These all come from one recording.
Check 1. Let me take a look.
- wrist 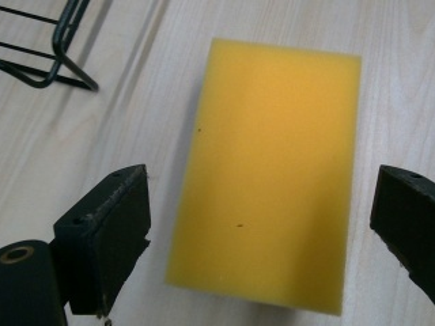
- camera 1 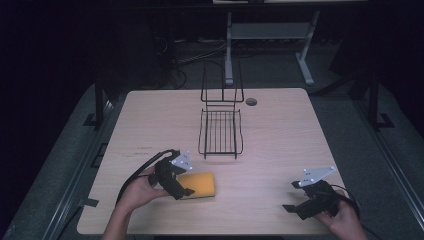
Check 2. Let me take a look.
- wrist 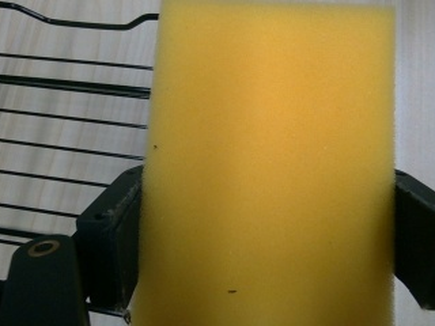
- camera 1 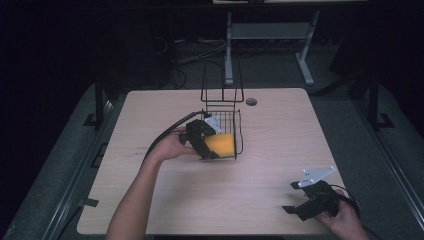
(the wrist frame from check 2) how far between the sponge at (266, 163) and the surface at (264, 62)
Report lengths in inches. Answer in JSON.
{"value_in": 1.0}
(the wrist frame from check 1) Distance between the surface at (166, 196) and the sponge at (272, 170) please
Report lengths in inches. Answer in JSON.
{"value_in": 2.4}
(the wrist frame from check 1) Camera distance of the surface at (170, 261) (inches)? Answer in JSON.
{"value_in": 4.5}
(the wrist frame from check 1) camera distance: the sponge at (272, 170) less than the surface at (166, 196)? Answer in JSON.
{"value": true}
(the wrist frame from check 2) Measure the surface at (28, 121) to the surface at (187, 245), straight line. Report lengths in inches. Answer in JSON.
{"value_in": 7.4}
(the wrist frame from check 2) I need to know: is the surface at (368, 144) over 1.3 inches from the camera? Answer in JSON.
{"value": true}
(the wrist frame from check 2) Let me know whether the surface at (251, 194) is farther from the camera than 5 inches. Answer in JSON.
{"value": false}
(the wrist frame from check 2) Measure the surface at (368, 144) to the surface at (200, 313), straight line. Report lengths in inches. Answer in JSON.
{"value_in": 2.5}
